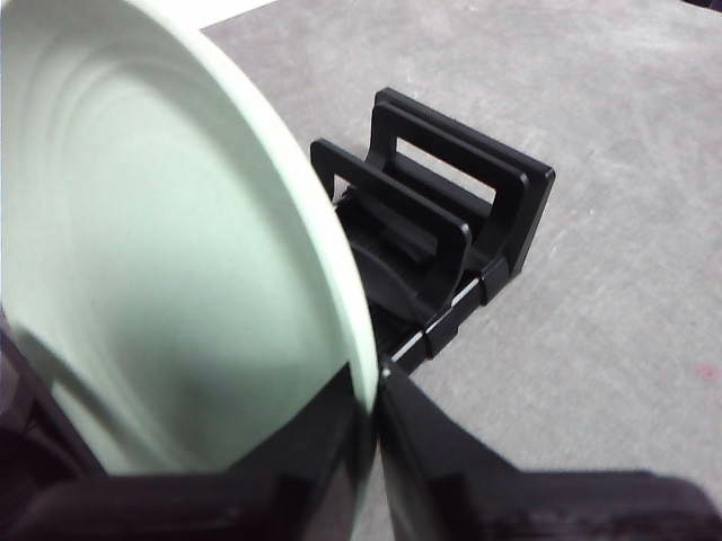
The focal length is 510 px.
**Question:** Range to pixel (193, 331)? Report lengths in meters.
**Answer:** 0.158 m

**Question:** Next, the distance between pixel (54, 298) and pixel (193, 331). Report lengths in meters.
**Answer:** 0.070 m

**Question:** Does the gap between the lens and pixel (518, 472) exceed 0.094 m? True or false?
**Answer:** False

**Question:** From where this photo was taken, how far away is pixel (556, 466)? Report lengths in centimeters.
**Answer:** 24.2 cm

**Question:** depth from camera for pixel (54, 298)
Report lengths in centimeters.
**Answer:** 19.0 cm

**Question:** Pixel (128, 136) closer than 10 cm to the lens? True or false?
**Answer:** False

